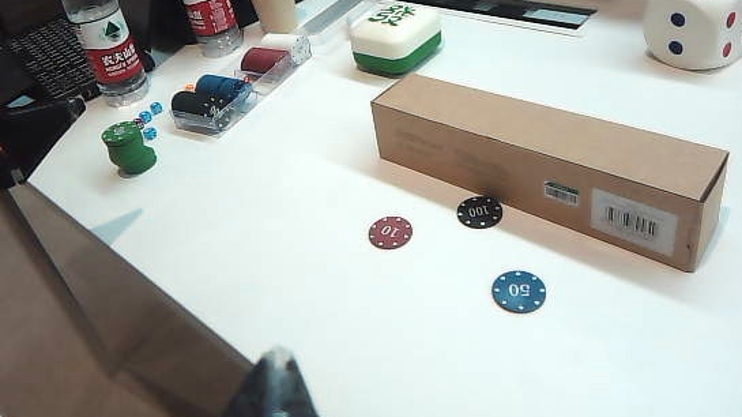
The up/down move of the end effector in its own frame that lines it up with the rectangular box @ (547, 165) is 20.4 cm down.
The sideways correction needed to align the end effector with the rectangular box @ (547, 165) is 17.0 cm right.
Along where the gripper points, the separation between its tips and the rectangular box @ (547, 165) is 33.8 cm.
